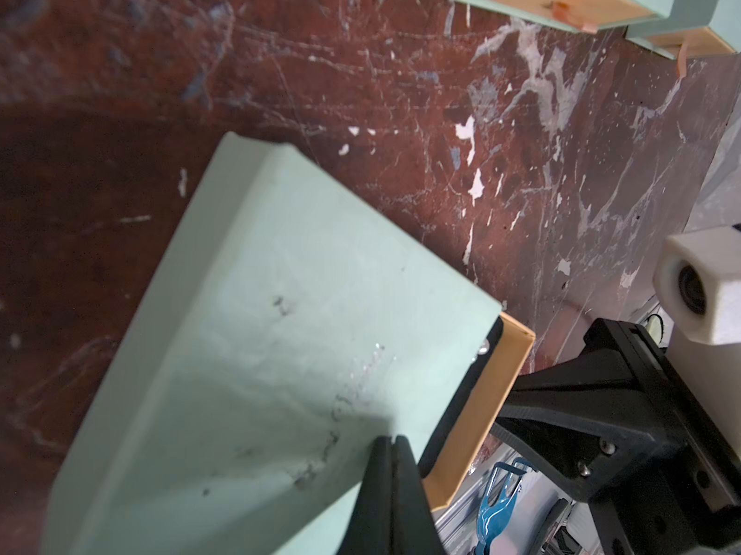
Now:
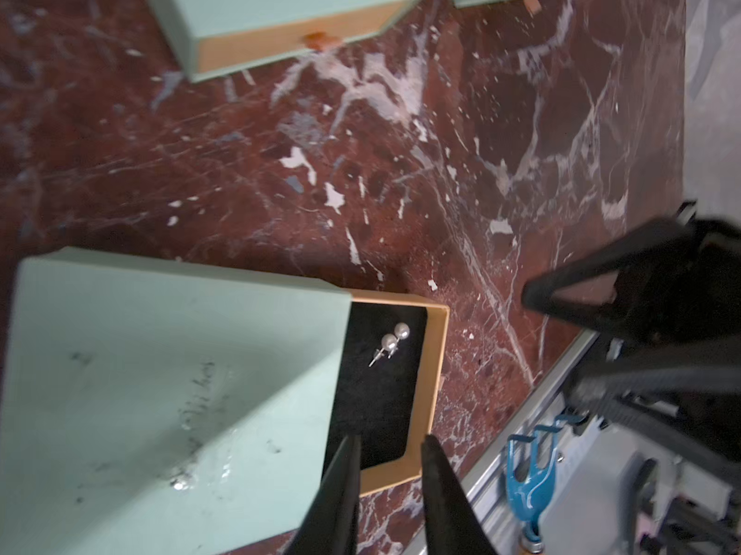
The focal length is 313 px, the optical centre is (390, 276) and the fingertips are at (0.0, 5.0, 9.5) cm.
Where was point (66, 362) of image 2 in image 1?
[268, 306]
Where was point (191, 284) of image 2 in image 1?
[411, 248]
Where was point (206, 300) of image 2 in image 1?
[412, 271]
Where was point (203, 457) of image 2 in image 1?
[333, 455]
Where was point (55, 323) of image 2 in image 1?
[280, 249]
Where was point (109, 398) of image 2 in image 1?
[287, 366]
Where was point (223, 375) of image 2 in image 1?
[386, 363]
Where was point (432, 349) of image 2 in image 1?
[502, 374]
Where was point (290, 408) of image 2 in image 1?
[414, 413]
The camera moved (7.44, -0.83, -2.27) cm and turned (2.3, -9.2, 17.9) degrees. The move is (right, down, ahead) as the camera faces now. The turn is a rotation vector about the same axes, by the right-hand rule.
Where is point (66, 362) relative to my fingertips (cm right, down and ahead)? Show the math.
Match in image 1: (268, 306)
Lens distortion: small
With the camera's turn undone = (268, 306) rotated by (-2.3, 9.2, -17.9) degrees = (338, 344)
Shift in x = 338 - 66 = 272 px
Pixels from centre = 338 - 390 = -52 px
Depth = (focal length * move right - pixels from centre * move ahead) / shift = (313 * 7.44 - (-52) * (-2.27)) / 272 = (2328.72 - 118.04) / 272 = 2210.68 / 272 = 8.1 cm
Right of the camera = (x - centre x) * depth / focal length = (66 - 390) * 8.1 / 313 = -8.4 cm
Down from the camera = (y - centre y) * depth / focal length = (362 - 276) * 8.1 / 313 = 2.2 cm
From the fingertips = (right, down, depth) - fingertips = (-8.4, 2.2, 8.1) - (0.0, 5.0, 9.5) = (-8.4, -2.8, -1.4) cm
Is that point where the fingertips would close? no
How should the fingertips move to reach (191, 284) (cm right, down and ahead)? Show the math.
Match in image 1: (411, 248)
Lens distortion: small
With the camera's turn undone = (411, 248) rotated by (-2.3, 9.2, -17.9) degrees = (454, 247)
Shift in x = 454 - 191 = 263 px
Pixels from centre = 454 - 390 = 64 px
Depth = (focal length * move right - pixels from centre * move ahead) / shift = (313 * 7.44 - 64 * (-2.27)) / 263 = (2328.72 - (-145.28)) / 263 = 2474 / 263 = 9.4 cm
Right of the camera = (x - centre x) * depth / focal length = (191 - 390) * 9.4 / 313 = -6.0 cm
Down from the camera = (y - centre y) * depth / focal length = (284 - 276) * 9.4 / 313 = 0.2 cm
From the fingertips = (right, down, depth) - fingertips = (-6.0, 0.2, 9.4) - (0.0, 5.0, 9.5) = (-6.0, -4.8, -0.1) cm
Is that point where the fingertips would close? no
